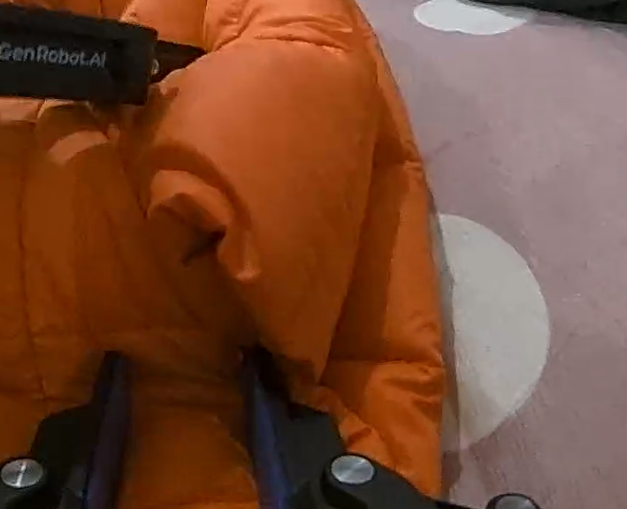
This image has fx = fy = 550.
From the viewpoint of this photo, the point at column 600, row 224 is 7 inches away.
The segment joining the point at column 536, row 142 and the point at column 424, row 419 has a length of 5 inches.
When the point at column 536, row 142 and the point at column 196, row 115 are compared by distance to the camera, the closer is the point at column 196, row 115.
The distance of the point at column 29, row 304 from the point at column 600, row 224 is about 7 inches.
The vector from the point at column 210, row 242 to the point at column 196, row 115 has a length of 1 inch.
